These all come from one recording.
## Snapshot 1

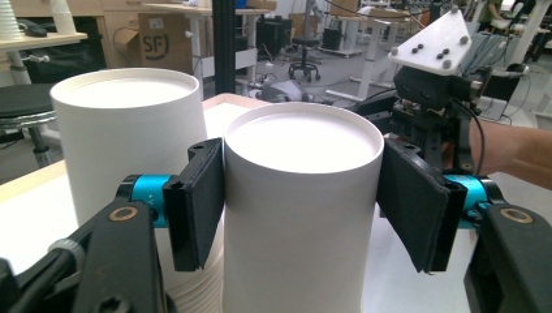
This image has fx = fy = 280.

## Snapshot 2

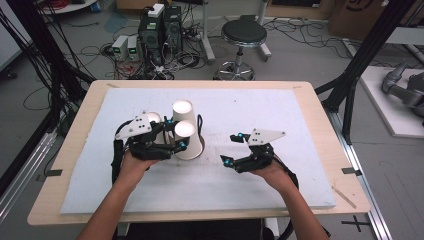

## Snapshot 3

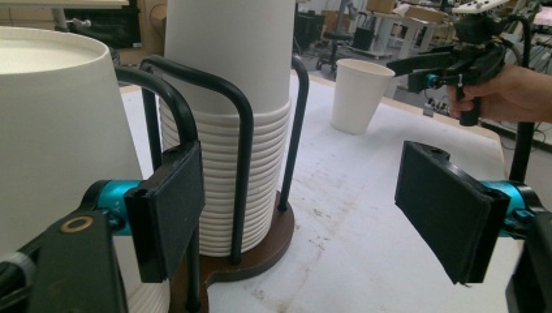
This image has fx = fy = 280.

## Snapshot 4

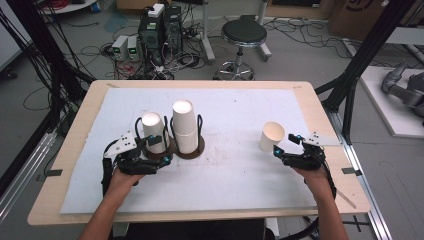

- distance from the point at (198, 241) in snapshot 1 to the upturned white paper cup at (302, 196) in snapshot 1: 30 mm.
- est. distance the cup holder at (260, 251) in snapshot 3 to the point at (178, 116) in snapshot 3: 127 mm.
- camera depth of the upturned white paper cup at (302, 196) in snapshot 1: 76 mm.
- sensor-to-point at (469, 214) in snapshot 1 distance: 74 mm.
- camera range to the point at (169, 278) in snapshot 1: 118 mm.
